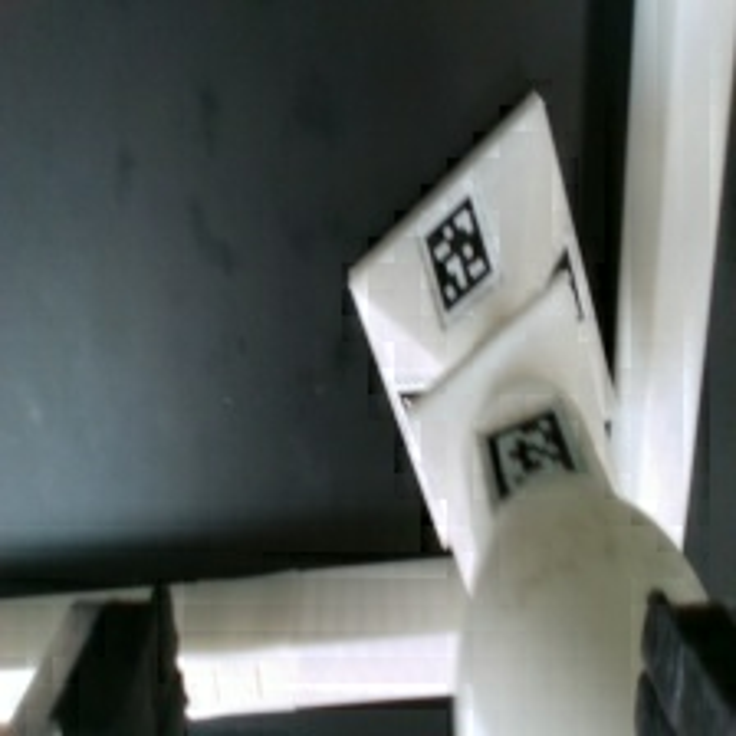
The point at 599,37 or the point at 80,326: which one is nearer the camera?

point at 599,37

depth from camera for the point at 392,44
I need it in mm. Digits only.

201

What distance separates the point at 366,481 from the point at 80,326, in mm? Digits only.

134

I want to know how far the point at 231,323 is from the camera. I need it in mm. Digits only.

230

